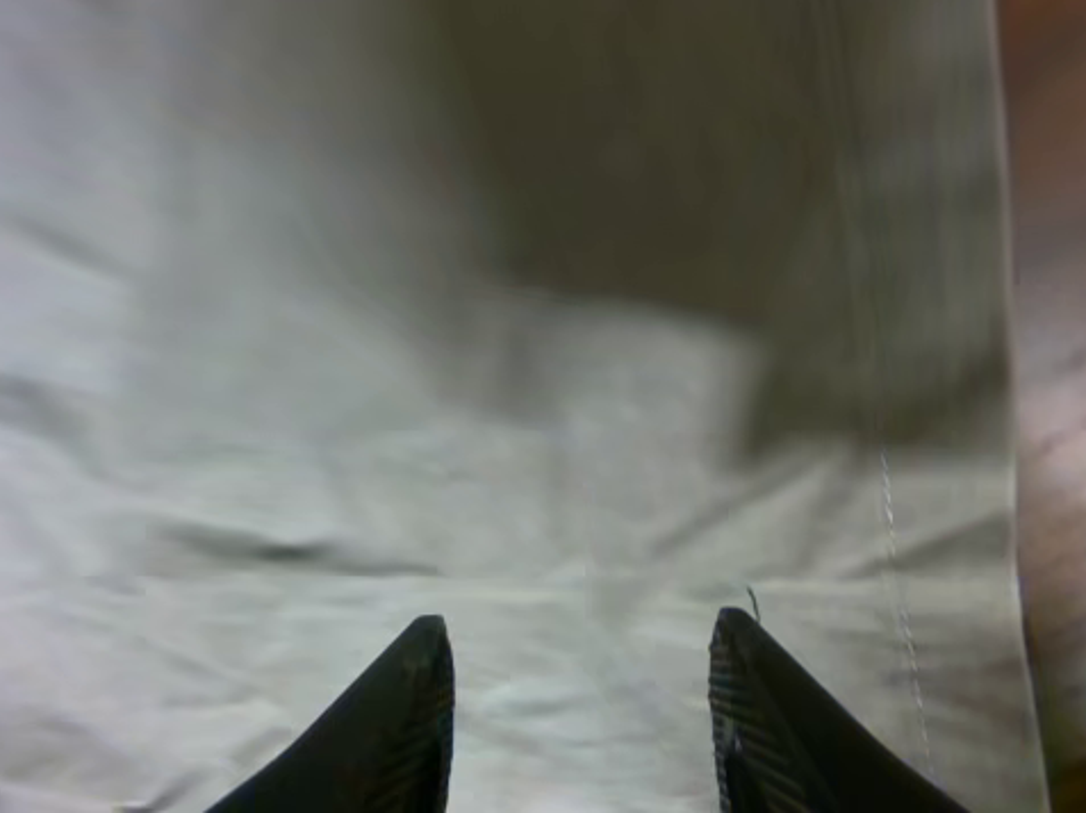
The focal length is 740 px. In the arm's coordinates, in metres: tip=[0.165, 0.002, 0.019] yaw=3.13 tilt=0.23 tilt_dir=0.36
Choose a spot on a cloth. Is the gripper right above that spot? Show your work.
Cloth: at (424, 335)
Where the gripper would land: (616, 521)
Offset right in the picture ≈ -0.029 m
Offset up in the picture ≈ 0.031 m
Picture right, in the arm's axes = (cos(yaw), sin(yaw)) = (cos(3.13), sin(3.13)) = (-1.000, 0.012)
Picture up, in the arm's axes = (-sin(yaw), cos(yaw)) = (-0.012, -1.000)
Move = offset right × picture right + offset up × picture up = -0.029 × (-1.000, 0.012) + 0.031 × (-0.012, -1.000) = (0.029, -0.031) m
Target = tip + move = (0.165, 0.002) + (0.029, -0.031) = (0.194, -0.029) m
Length of the move = √(0.029² + (-0.031)²) = 0.042 m
Lined up (within 0.02 m)? 0.042 ≥ 0.02, so no
